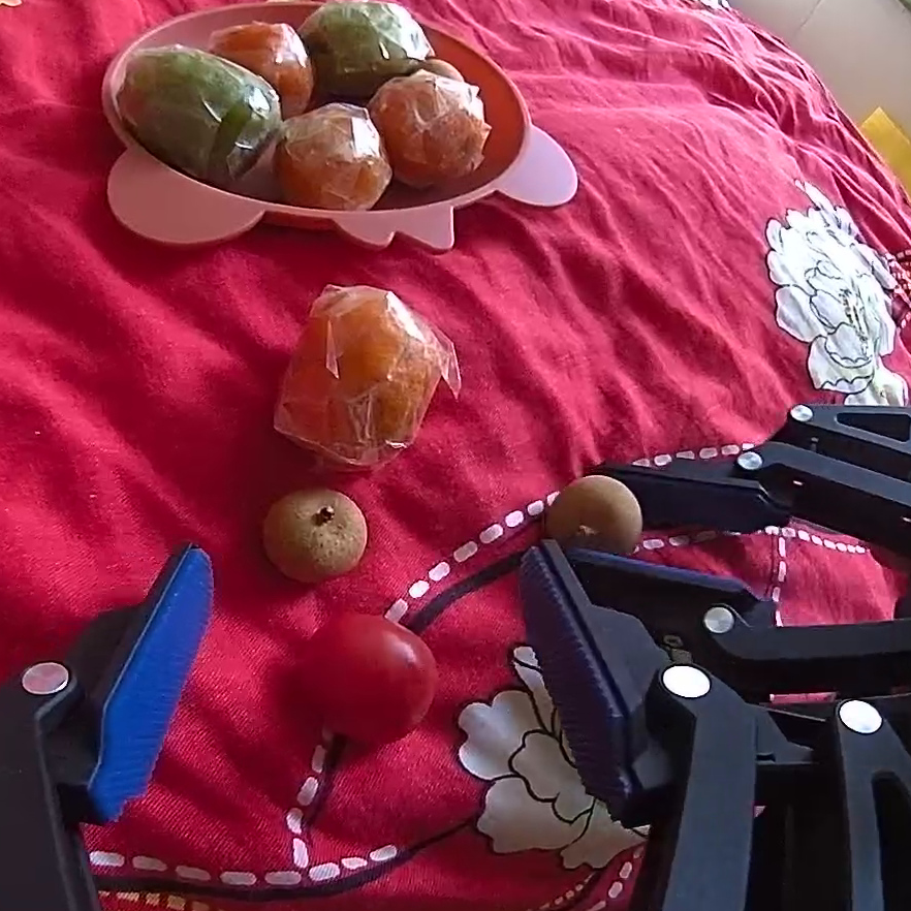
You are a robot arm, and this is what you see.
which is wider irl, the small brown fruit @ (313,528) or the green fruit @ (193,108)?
The green fruit.
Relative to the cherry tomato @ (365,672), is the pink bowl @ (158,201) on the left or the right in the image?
Left.
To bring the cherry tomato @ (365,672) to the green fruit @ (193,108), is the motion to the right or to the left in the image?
Left.
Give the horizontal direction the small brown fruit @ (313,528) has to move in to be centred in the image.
Right.
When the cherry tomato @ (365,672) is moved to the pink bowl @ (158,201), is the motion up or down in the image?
Up.
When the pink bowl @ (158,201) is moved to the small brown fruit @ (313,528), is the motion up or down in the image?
Down.
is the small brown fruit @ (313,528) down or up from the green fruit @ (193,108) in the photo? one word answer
Down.
